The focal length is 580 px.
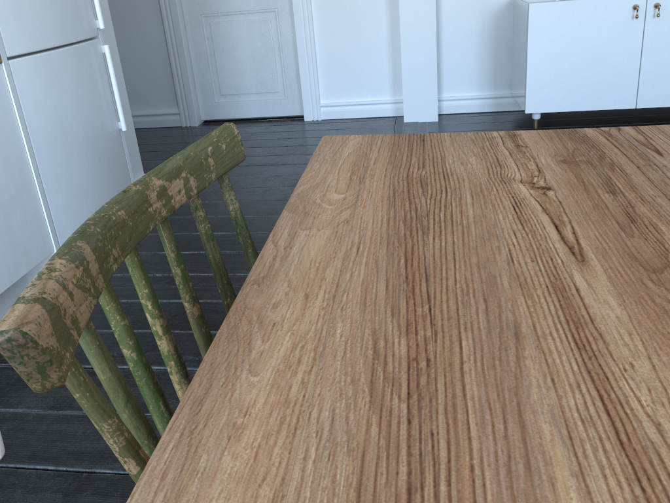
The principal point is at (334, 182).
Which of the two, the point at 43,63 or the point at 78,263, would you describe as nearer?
the point at 78,263

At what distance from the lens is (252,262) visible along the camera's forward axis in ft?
2.45

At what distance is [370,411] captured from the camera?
0.40 m

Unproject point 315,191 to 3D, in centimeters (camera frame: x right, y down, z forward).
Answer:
(-3, 1, 79)

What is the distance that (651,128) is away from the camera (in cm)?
95

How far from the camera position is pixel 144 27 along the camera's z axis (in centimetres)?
403

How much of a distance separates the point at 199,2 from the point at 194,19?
127mm

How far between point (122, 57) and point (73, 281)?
405 centimetres

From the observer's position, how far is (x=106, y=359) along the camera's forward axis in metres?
0.45

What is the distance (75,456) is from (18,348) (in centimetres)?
121

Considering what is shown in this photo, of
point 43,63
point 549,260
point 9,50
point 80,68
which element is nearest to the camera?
point 549,260

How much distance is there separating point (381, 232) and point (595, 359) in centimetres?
28

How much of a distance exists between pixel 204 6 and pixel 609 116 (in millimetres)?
2754

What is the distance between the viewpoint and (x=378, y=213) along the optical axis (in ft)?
2.33

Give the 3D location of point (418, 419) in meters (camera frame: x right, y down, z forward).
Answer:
(0.06, 0.16, 0.39)

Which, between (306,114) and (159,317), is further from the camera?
(306,114)

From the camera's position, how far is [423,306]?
515mm

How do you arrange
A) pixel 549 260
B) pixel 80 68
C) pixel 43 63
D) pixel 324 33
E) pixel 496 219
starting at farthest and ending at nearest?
pixel 324 33
pixel 80 68
pixel 43 63
pixel 496 219
pixel 549 260

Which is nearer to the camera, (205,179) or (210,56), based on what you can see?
(205,179)

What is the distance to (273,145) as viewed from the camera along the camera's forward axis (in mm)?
3574

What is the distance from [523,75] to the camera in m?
3.36

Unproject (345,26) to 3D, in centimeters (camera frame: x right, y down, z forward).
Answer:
(7, -104, 384)

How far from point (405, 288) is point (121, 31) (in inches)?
158
